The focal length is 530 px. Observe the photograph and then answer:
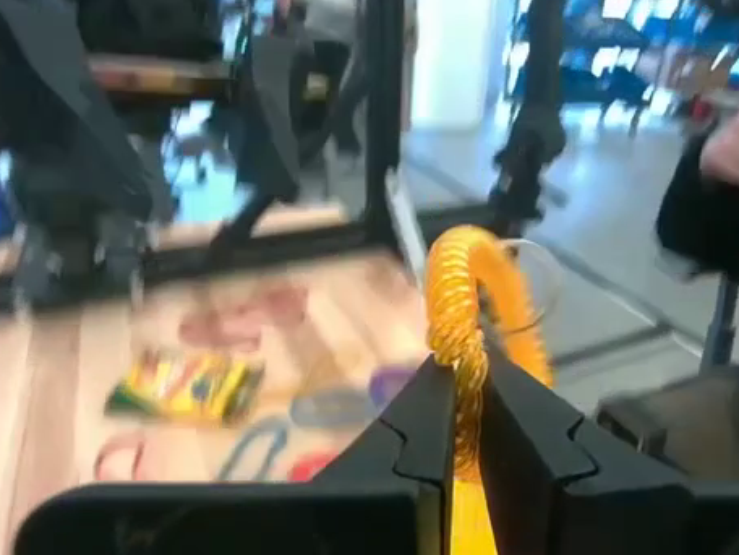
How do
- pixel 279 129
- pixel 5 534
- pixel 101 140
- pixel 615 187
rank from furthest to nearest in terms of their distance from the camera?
pixel 615 187 → pixel 5 534 → pixel 279 129 → pixel 101 140

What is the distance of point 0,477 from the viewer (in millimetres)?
395

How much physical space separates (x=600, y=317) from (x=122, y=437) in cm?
203.4

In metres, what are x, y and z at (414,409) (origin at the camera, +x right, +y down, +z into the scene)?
(0.007, 0.019, 0.077)

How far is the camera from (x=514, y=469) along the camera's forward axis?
0.235ft

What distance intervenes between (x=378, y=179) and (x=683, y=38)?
5069 mm

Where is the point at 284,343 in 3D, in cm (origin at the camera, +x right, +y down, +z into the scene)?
(-8.4, 6.6, 53.8)

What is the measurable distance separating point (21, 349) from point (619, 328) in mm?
2016

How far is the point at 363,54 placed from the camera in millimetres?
600

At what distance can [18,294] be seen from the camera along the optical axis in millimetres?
581

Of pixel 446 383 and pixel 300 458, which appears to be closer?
pixel 446 383

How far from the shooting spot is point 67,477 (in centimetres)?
39.5

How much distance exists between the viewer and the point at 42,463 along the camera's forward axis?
1.332ft

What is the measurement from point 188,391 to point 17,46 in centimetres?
33.4

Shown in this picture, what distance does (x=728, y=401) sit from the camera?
723 millimetres

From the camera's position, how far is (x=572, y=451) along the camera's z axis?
6.2 centimetres

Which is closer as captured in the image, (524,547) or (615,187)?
(524,547)
